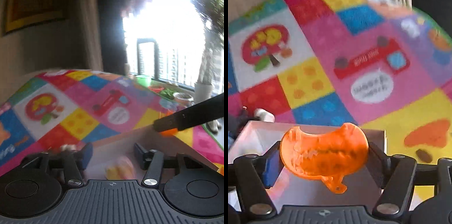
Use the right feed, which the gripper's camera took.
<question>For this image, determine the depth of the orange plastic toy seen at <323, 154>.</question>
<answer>5.0 inches</answer>
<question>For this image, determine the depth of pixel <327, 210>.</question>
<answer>2.3 inches</answer>
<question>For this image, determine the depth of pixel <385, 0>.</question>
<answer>21.2 inches</answer>
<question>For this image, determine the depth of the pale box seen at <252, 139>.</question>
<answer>11.9 inches</answer>
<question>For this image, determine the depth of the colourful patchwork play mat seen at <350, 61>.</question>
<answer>18.0 inches</answer>
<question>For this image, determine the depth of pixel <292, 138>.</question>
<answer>5.0 inches</answer>
